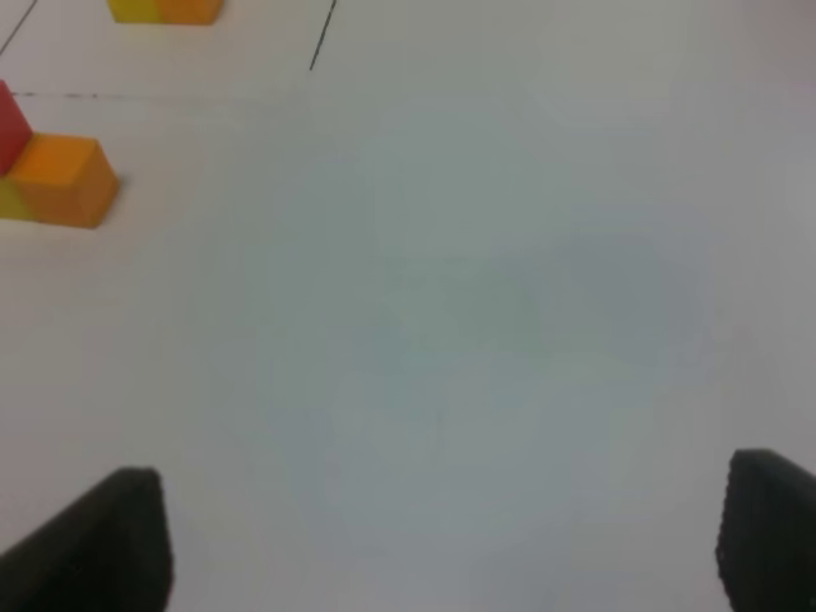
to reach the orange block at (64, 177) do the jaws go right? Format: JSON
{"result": false}
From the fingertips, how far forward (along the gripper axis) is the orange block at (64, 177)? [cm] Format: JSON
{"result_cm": 36.1}
